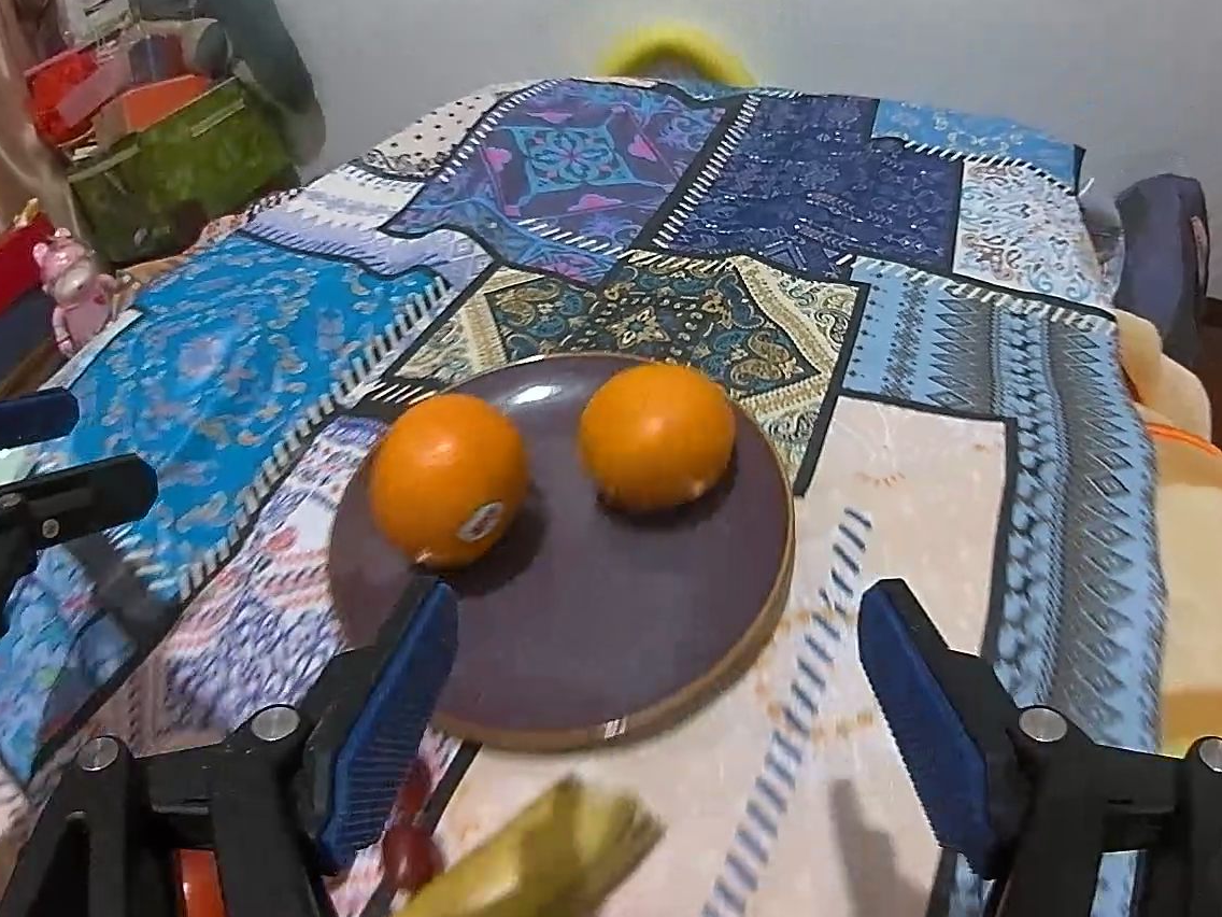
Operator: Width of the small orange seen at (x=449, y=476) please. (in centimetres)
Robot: about 5.8 centimetres
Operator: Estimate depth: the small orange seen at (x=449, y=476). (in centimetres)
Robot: about 23.0 centimetres
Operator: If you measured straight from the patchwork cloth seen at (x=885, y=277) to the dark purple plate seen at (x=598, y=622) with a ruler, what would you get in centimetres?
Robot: about 29.4 centimetres
